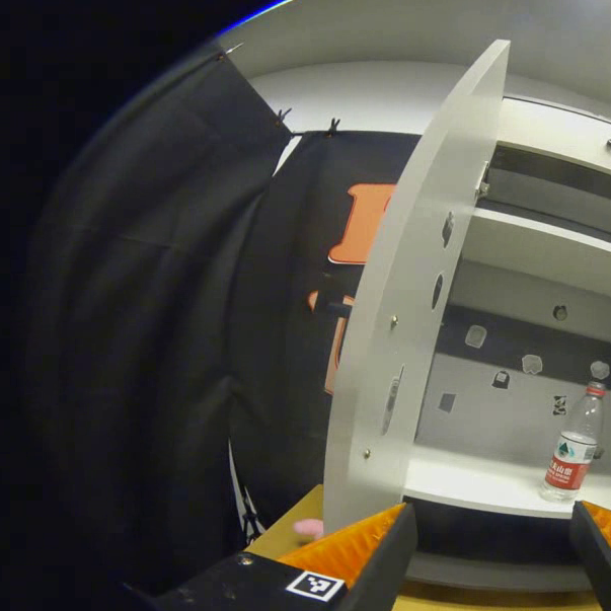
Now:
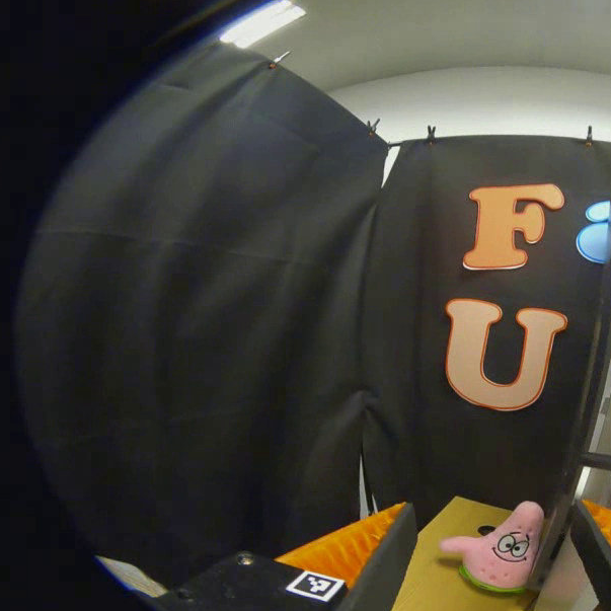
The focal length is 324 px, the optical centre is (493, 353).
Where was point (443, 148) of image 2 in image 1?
[339, 141]
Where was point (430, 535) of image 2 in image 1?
[289, 518]
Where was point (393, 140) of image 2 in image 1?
[297, 130]
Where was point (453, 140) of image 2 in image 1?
[351, 134]
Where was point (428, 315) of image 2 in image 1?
[294, 305]
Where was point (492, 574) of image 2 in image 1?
hidden
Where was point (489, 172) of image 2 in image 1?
[374, 168]
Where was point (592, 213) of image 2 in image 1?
hidden
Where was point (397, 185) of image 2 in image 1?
[287, 176]
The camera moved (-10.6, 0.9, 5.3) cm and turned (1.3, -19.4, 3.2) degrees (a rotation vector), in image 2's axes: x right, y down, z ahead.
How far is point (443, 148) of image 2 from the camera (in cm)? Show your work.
In image 1: (339, 141)
Lens distortion: too large to triangulate
Depth by eye ~ 87.1 cm
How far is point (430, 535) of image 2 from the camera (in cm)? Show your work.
In image 1: (289, 518)
Lens distortion: too large to triangulate
Depth by eye ~ 65.3 cm
